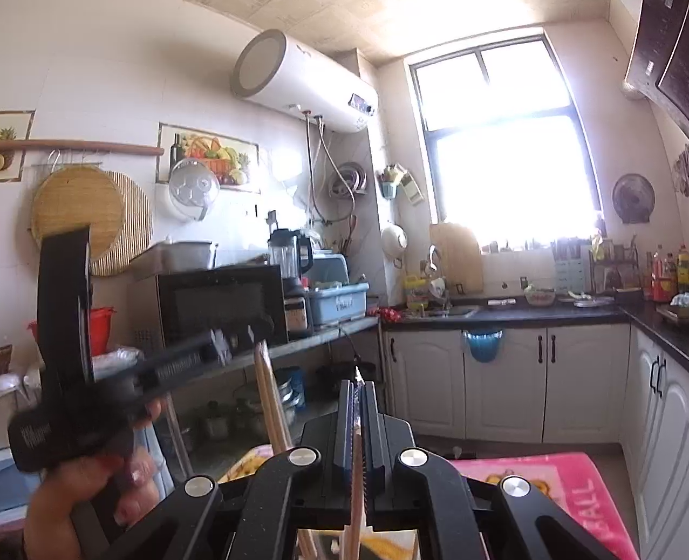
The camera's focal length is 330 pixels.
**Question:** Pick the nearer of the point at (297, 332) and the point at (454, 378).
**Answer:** The point at (297, 332)

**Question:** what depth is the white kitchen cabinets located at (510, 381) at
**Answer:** About 1.35 m

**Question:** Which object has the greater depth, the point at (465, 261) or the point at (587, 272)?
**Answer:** The point at (465, 261)

